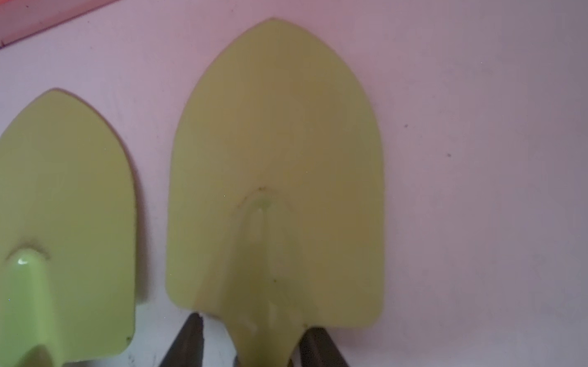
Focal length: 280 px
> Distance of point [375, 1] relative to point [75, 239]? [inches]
Just about 5.1 in.
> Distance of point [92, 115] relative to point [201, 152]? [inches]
Just about 1.9 in.
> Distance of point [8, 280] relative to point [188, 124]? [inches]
Just about 3.2 in.
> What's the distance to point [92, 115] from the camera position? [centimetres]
It's 9.5 cm away.
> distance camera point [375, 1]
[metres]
The depth is 0.098 m.
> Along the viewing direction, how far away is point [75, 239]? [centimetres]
I'd estimate 8.8 cm.
